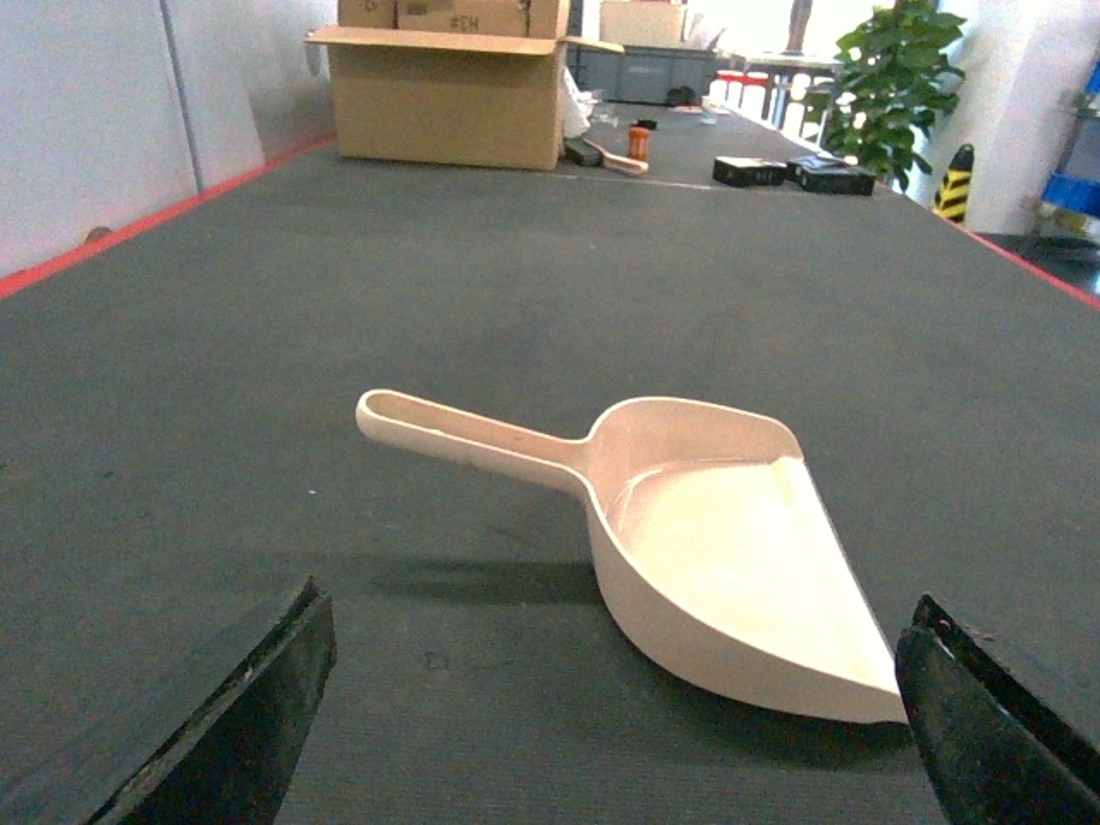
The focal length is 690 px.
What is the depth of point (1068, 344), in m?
0.776
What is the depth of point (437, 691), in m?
0.330
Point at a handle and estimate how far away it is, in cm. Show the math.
Pixel: (406, 421)
Opposite edges: (356, 409), (577, 467)
Span in pixels = sqrt((577 - 356)**2 + (467 - 409)**2) = 228 px
Real span ~ 12.7 cm
Distance from the camera = focal length * real span / span in pixels = 690 * 12.7 / 228 = 38.4 cm
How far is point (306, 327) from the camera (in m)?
0.698
